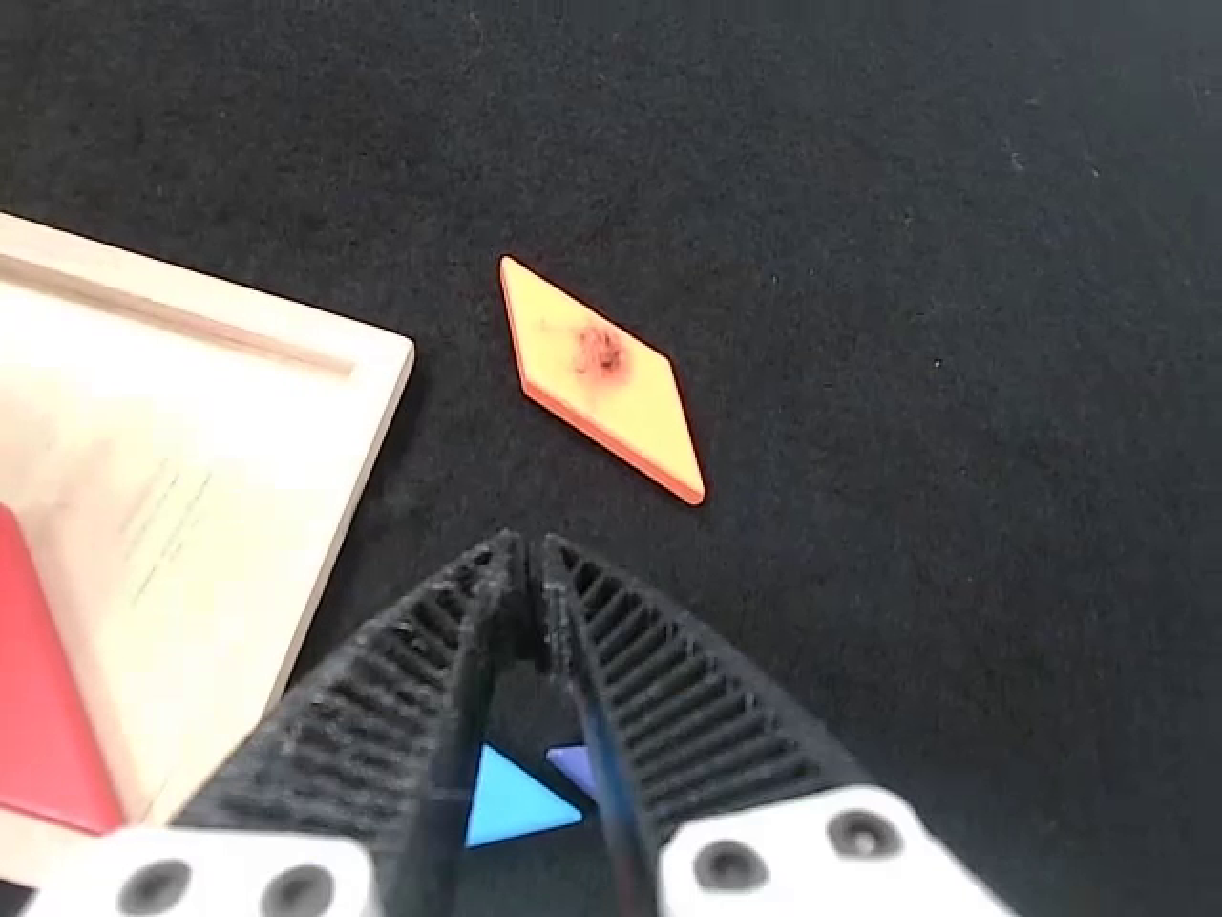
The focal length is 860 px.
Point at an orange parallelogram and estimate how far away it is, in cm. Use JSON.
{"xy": [600, 379], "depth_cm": 20.1}
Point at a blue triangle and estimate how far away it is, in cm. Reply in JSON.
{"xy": [512, 797], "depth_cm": 15.8}
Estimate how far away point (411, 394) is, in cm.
20.1
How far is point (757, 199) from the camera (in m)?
0.244
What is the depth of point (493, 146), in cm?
23.6
